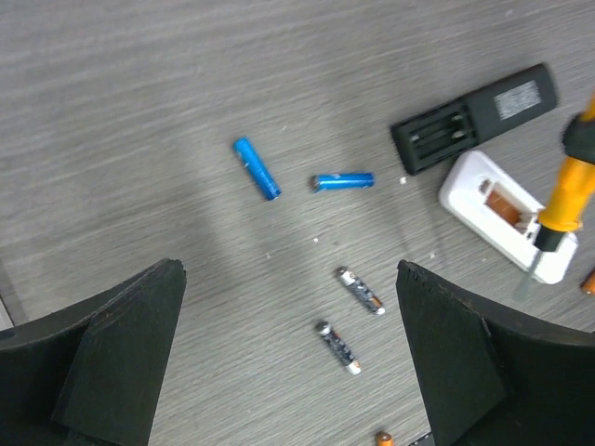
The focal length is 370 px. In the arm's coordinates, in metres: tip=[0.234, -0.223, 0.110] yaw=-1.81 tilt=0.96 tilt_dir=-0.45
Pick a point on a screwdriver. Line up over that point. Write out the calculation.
Screwdriver: at (559, 218)
Going straight down, the gripper lands at: (251, 260)
Offset right in the image ≈ 0.133 m
Offset up in the image ≈ 0.022 m
Image right, in the arm's axes = (cos(yaw), sin(yaw)) = (cos(-1.81), sin(-1.81)) = (-0.237, -0.972)
Image up, in the arm's axes = (-sin(yaw), cos(yaw)) = (0.972, -0.237)
Move = offset right · image right + offset up · image up = 0.133 · (-0.237, -0.972) + 0.022 · (0.972, -0.237) = (-0.010, -0.134) m
Goal = tip + move = (0.234, -0.223) + (-0.010, -0.134) = (0.224, -0.357) m
Length of the move = √((-0.010)² + (-0.134)²) = 0.134 m
Lined up already (within 0.02 m)? 0.134 ≥ 0.02, so no
